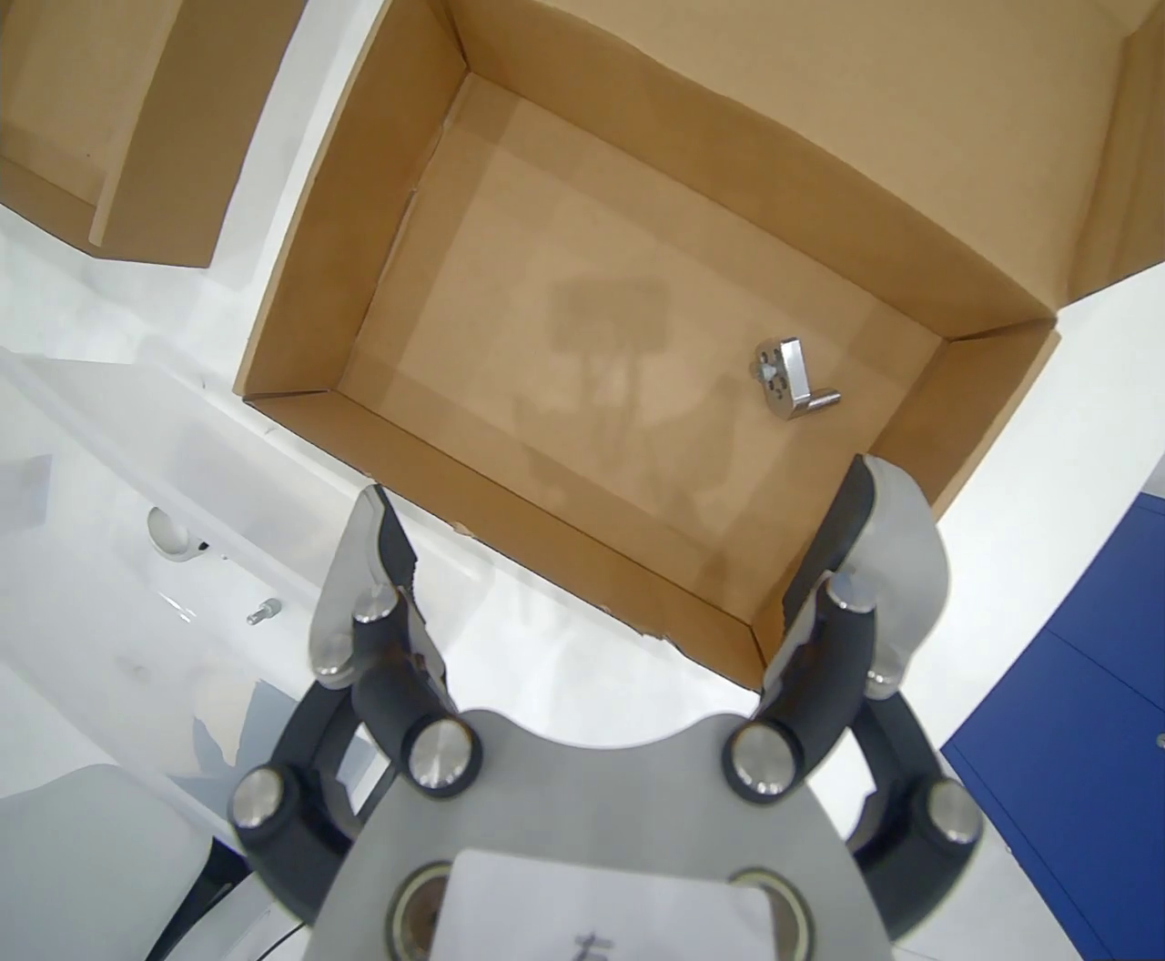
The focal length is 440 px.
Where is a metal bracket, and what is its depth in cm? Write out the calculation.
Location: (792, 379)
Edges: (776, 342), (810, 412)
Apparent size = sqrt((810 - 776)^2 + (412 - 342)^2) = 78 px
Actual size ≈ 4.1 cm
Depth = focal length * actual size / apparent size = 440 * 4.1 / 78 = 23.1 cm
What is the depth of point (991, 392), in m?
0.19
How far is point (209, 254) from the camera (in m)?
0.26
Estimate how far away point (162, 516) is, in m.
0.29
